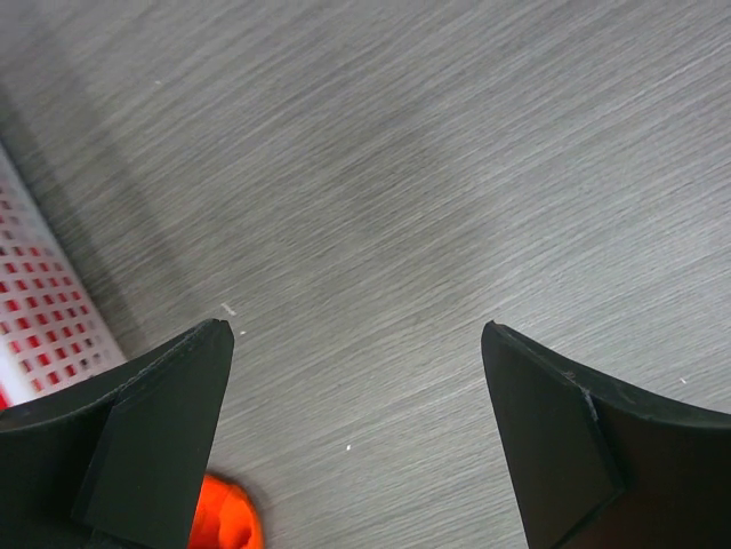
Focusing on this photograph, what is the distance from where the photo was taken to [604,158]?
242 millimetres

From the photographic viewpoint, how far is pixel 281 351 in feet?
0.945

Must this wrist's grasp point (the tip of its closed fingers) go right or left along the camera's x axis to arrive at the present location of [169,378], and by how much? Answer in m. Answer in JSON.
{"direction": "left", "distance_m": 0.042}

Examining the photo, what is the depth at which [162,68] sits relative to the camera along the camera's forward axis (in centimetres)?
27.1

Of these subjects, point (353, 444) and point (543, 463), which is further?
point (353, 444)

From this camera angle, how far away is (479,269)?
261 millimetres

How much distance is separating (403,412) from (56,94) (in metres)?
0.300

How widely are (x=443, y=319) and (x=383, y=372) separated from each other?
0.165ft

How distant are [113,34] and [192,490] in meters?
0.280

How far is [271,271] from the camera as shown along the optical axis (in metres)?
0.281

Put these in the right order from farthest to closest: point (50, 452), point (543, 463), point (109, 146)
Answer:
1. point (109, 146)
2. point (543, 463)
3. point (50, 452)

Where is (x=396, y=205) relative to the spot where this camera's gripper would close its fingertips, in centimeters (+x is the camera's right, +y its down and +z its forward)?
(2.1, -6.0, 11.4)

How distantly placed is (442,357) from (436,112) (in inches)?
5.62

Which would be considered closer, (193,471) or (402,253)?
(193,471)

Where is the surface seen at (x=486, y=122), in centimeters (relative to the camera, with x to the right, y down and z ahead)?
(6.6, -8.6, 24.8)

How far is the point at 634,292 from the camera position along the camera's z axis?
25.0cm

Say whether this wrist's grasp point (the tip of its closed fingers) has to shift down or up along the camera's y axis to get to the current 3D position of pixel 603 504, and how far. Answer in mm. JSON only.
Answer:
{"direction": "down", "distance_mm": 21}

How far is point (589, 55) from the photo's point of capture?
0.772ft

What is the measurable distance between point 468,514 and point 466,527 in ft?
0.033

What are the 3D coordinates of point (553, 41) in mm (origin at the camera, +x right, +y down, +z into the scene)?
(100, -125, 237)

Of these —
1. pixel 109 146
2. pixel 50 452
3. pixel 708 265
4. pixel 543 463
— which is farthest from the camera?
pixel 109 146

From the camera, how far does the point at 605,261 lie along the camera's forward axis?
0.250 metres

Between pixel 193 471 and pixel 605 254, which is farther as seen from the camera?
pixel 605 254

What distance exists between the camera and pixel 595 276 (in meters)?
0.252

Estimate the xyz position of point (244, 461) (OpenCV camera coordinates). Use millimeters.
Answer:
(-83, 126, 305)

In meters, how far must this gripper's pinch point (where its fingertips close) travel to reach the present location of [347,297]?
0.127

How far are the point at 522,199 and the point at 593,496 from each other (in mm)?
197
